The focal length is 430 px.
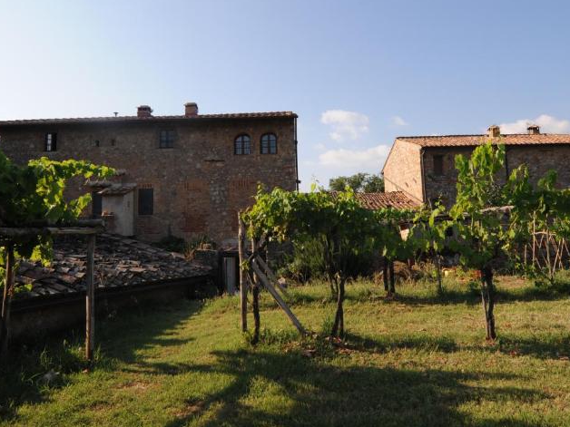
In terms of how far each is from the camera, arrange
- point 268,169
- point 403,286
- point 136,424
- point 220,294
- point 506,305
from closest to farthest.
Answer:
point 136,424
point 506,305
point 403,286
point 220,294
point 268,169

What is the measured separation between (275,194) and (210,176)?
12551 mm

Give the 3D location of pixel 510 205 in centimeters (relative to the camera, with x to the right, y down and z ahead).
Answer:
(405, -16, 776)

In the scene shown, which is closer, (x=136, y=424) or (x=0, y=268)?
(x=136, y=424)

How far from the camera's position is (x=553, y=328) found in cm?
803

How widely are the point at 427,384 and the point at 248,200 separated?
1502cm

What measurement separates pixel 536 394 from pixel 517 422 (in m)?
0.93

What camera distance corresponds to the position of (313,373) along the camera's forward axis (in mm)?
6006

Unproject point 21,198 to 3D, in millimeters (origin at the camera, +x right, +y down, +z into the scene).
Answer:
(-3360, -192, 5448)

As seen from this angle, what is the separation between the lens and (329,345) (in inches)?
287

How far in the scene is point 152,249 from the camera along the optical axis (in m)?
15.8

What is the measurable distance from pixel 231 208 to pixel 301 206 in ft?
40.2

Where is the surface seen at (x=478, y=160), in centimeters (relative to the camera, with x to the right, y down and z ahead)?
(326, -91, 723)

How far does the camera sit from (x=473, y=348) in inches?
278

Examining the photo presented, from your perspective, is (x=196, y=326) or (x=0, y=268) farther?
(x=196, y=326)

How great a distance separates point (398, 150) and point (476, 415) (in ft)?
74.6

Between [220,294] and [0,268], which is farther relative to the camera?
[220,294]

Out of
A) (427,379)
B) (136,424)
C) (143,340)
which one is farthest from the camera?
(143,340)

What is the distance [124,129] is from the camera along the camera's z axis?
65.6 feet

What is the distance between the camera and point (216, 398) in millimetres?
5360

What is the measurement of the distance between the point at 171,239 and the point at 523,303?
13867 millimetres

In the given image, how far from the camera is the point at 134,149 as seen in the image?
19940mm

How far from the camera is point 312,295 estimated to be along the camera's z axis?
11.6 m
